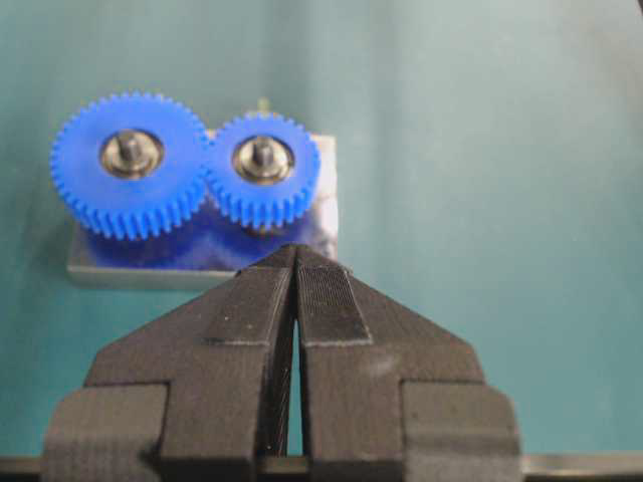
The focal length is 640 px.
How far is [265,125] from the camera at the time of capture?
1.170 ft

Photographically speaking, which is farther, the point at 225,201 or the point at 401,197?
the point at 401,197

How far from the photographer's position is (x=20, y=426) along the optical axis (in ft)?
1.091

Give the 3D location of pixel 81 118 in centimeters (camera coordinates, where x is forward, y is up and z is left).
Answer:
(35.2, 6.5, 12.6)

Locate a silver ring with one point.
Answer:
[263, 158]

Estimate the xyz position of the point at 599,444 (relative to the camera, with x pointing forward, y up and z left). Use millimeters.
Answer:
(350, -114, -159)

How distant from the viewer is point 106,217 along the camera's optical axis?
1.072ft

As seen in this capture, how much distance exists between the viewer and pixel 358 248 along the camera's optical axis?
400mm

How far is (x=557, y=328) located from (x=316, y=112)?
0.214 meters

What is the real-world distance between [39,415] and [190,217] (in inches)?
5.15

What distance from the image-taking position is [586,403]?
1.182 ft

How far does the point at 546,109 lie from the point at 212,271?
0.910ft

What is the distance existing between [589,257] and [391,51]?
21.0 cm

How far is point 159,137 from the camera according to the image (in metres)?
0.350

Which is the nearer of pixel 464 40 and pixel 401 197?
pixel 401 197

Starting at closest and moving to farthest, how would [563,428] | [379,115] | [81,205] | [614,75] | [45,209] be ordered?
[81,205], [563,428], [45,209], [379,115], [614,75]

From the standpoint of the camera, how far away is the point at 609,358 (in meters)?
0.375

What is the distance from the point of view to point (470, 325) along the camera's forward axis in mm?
379
